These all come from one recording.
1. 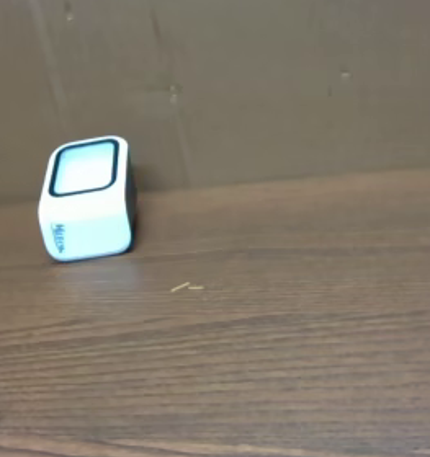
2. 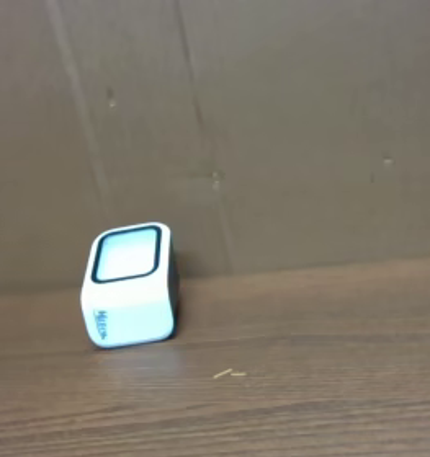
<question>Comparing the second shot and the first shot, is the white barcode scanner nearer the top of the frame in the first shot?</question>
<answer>yes</answer>
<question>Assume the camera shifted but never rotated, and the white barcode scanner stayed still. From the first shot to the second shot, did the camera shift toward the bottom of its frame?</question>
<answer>no</answer>
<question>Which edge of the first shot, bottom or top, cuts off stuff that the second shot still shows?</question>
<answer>top</answer>
